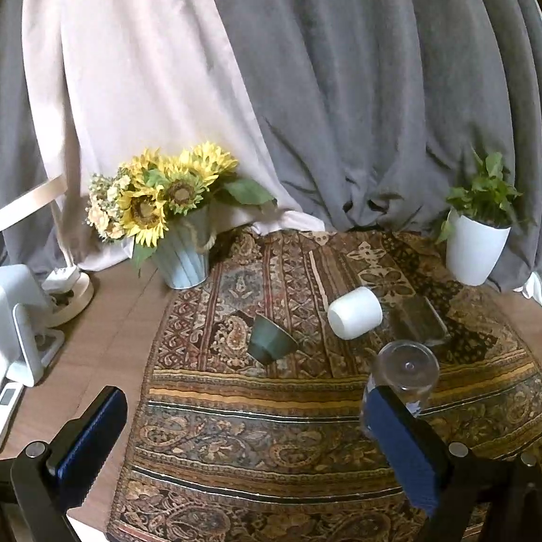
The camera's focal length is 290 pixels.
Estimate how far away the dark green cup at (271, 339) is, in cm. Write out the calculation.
Actual span ~ 5.8 cm
Edges: (257, 361), (280, 326)
Span in pixels = sqrt((280 - 257)**2 + (361 - 326)**2) = 42 px
Distance = focal length * actual span / span in pixels = 290 * 5.8 / 42 = 40.0 cm
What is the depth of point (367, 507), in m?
0.239
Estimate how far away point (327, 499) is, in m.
0.256
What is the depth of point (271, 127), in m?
0.531
